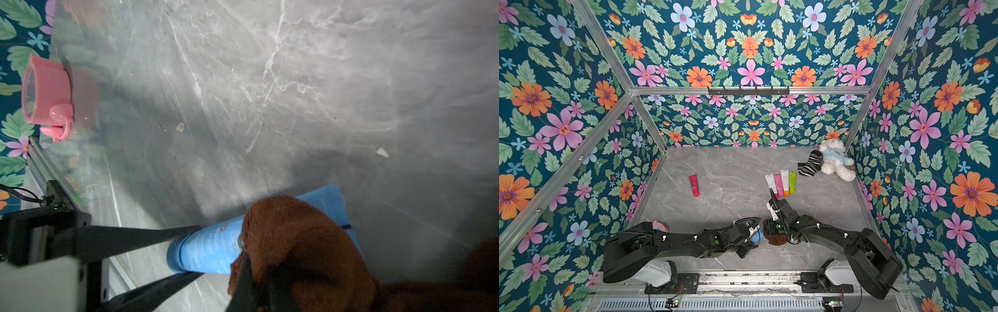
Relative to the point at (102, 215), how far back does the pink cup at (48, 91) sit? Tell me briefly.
4.6 centimetres behind.
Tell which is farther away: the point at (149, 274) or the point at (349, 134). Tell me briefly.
The point at (149, 274) is the more distant one.
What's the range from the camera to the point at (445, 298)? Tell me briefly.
Somewhere near 8.7 centimetres.
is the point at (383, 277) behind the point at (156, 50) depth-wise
no
